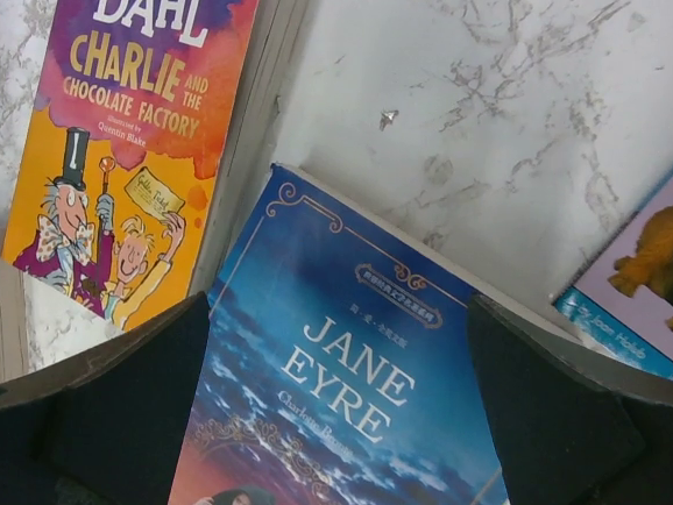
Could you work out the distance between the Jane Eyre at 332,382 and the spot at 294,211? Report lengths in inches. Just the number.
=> 2.9
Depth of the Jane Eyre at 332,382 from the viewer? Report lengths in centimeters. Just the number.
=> 18.9
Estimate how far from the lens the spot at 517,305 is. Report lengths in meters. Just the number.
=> 0.189
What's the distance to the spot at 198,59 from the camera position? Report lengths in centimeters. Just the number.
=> 19.5
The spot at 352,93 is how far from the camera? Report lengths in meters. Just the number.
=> 0.205
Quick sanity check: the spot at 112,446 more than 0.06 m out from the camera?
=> yes
